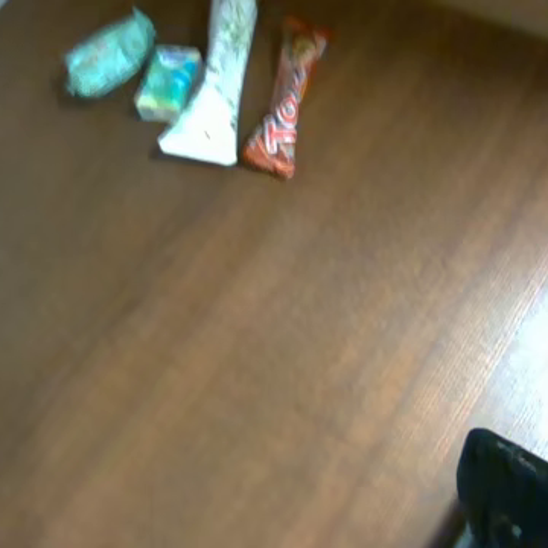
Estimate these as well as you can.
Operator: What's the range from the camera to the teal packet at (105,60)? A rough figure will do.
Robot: Around 53 centimeters
